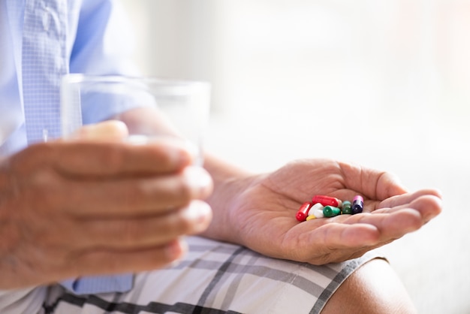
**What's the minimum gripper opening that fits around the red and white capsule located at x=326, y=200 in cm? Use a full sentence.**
The physical width of the red and white capsule located at x=326, y=200 comes out to 0.7 centimetres.

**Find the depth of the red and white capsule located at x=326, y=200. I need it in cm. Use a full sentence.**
Along the camera's viewing axis, the red and white capsule located at x=326, y=200 is 68.1 centimetres out.

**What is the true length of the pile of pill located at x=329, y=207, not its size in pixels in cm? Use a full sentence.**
The maximum extent of the pile of pill located at x=329, y=207 is roughly 4.8 centimetres.

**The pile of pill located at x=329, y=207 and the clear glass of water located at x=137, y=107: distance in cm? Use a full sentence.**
The real-world distance between the pile of pill located at x=329, y=207 and the clear glass of water located at x=137, y=107 is approximately 17.8 centimetres.

